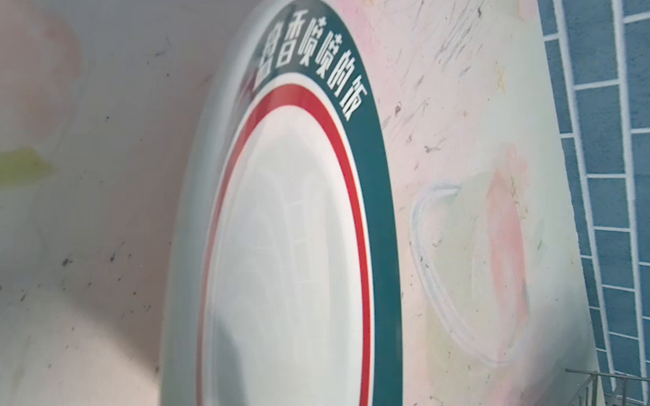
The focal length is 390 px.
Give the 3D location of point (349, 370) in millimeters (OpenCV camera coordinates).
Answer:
(10, 75, 195)

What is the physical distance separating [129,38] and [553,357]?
23.37 inches

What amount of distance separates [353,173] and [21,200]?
13.9 cm

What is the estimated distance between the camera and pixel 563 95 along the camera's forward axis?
1.716 feet

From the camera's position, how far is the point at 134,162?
0.12 meters

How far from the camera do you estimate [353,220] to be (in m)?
0.20

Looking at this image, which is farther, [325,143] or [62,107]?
[325,143]

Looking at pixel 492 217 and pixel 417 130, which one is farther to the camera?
pixel 492 217

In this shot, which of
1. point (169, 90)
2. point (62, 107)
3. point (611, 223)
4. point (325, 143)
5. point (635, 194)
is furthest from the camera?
point (611, 223)

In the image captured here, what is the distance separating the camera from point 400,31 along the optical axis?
24.4 cm

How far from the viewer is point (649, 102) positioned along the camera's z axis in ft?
1.64

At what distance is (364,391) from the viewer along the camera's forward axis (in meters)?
0.21

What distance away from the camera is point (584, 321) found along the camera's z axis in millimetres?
690

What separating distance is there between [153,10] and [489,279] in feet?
1.09

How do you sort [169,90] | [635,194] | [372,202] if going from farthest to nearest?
[635,194]
[372,202]
[169,90]

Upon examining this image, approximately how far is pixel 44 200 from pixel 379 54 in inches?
7.22

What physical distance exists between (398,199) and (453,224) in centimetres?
7.9

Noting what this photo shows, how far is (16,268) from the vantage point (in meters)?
0.09

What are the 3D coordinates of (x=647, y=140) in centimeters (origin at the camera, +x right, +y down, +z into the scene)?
(32.8, -6.1, 52.6)

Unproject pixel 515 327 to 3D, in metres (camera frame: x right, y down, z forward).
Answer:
(0.174, 0.113, 0.433)

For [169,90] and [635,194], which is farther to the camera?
[635,194]

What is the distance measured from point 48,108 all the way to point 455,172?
269 mm

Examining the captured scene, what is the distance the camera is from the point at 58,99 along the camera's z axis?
0.10 meters
